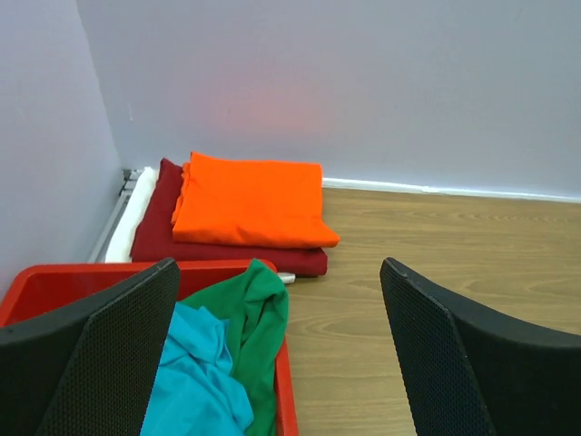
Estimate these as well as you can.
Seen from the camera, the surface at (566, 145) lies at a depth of seventy centimetres.
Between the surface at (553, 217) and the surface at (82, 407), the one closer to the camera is the surface at (82, 407).
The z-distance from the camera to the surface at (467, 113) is sixty-four centimetres.
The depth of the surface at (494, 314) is nine centimetres.
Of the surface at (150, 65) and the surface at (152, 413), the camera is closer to the surface at (152, 413).
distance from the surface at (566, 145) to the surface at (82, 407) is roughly eighty-seven centimetres
